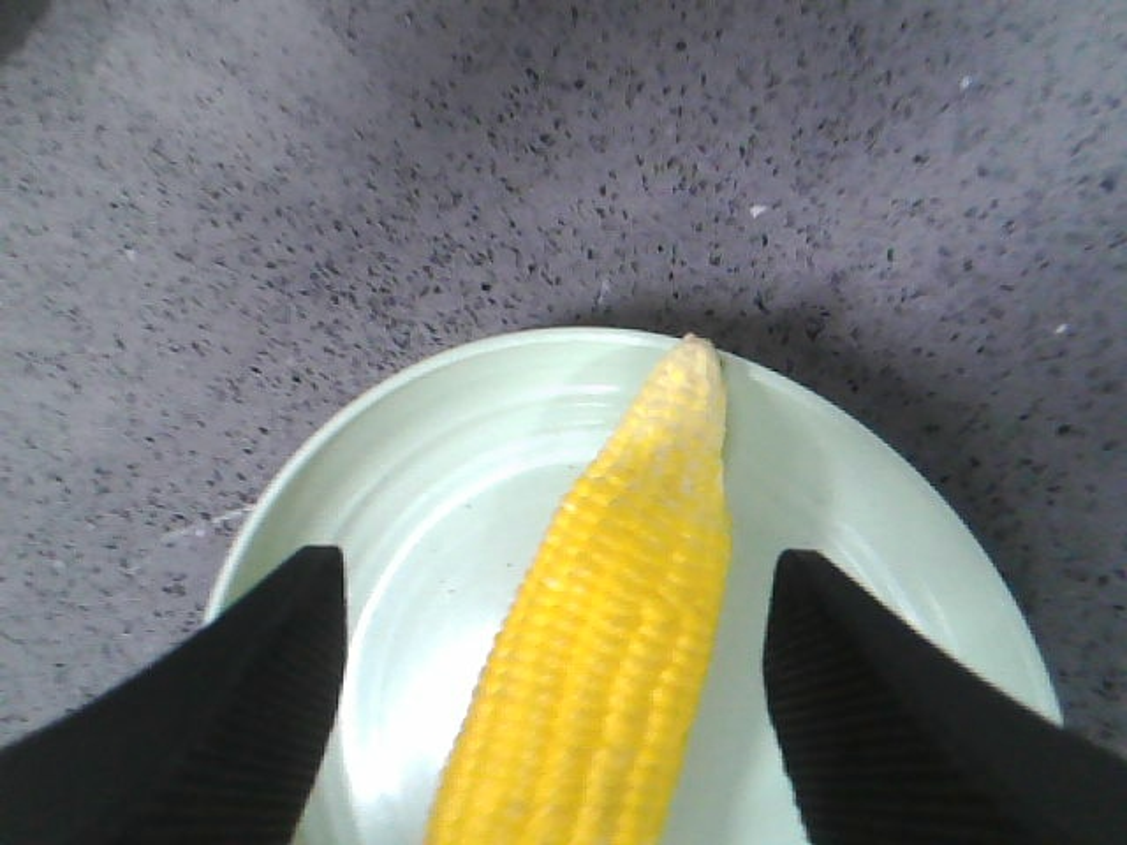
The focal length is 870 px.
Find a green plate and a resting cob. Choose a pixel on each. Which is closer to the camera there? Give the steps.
Green plate: at (435, 479), depth ≈ 21.1 cm
Resting cob: at (569, 749), depth ≈ 15.2 cm
Comparison: 15.2 < 21.1
Closer: resting cob
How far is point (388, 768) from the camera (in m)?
0.21
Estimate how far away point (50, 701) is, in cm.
24.5
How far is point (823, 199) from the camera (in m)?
0.20
